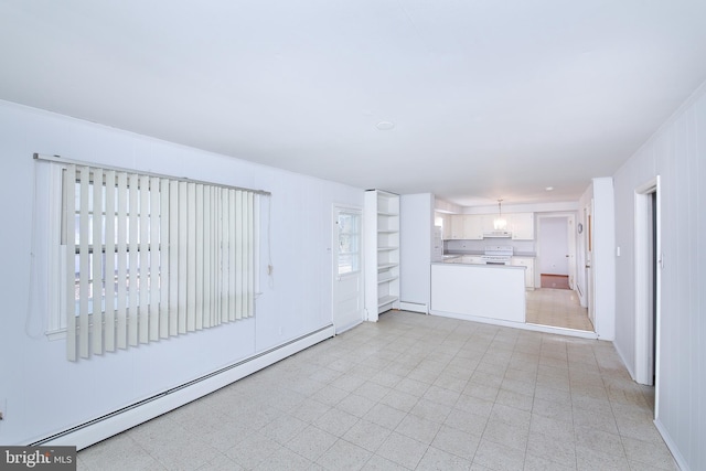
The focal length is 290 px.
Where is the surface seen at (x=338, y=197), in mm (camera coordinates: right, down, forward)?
(-246, -619, 4836)

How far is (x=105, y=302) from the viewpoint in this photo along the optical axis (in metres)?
2.27

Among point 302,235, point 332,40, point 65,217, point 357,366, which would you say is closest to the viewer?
point 332,40

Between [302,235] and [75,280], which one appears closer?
[75,280]

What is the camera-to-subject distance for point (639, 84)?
1697mm

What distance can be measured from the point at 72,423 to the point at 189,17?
2775 millimetres

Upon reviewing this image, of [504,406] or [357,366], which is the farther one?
[357,366]

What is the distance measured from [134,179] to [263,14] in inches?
77.0

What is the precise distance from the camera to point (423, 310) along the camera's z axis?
5.93 metres

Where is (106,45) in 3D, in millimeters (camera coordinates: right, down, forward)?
(-1140, -877, 1354)

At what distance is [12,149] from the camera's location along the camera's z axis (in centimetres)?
192

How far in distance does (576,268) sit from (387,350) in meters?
6.51

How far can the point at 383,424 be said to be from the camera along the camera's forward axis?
8.01 feet

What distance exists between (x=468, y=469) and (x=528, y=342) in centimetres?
298

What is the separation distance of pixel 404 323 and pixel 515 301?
1.95 meters

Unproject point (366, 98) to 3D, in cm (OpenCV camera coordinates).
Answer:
(9, -87, 187)

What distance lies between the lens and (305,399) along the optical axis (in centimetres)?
282

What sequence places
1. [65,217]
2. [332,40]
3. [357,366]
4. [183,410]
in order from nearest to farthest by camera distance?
1. [332,40]
2. [65,217]
3. [183,410]
4. [357,366]

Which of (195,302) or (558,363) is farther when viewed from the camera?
(558,363)

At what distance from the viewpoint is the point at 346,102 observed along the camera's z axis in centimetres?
191

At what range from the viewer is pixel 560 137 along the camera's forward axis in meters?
2.60

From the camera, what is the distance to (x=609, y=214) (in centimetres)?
428

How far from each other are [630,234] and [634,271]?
47 cm
